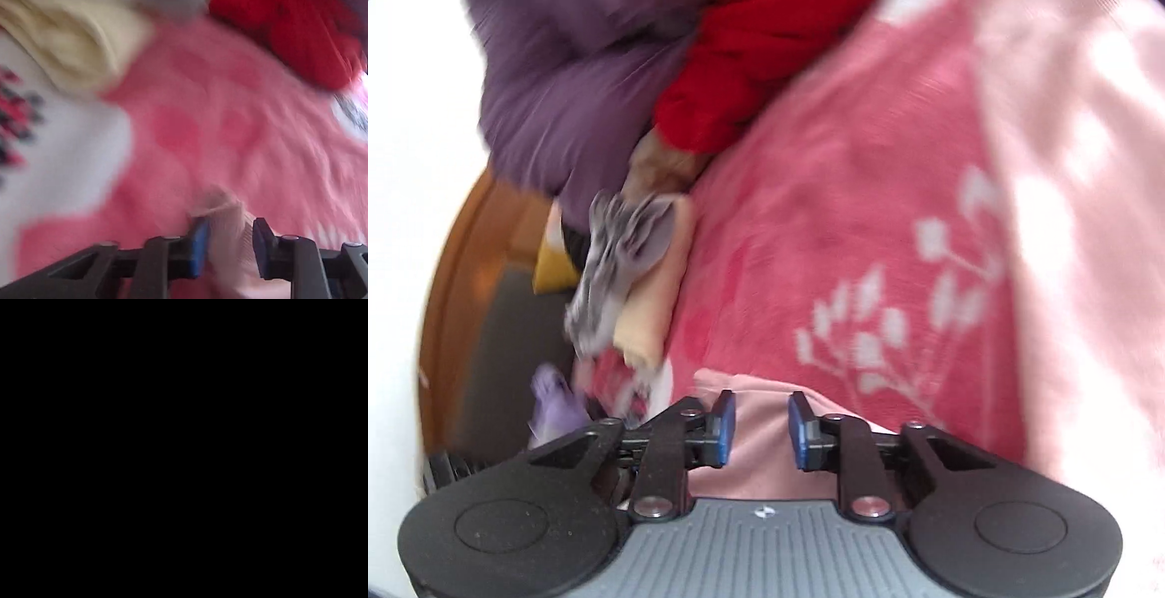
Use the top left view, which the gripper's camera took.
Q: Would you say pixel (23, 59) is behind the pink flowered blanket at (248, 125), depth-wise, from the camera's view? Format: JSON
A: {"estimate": false}
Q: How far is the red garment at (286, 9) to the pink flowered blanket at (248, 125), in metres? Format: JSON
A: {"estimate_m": 0.25}
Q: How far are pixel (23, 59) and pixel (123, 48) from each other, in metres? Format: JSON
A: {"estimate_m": 0.08}
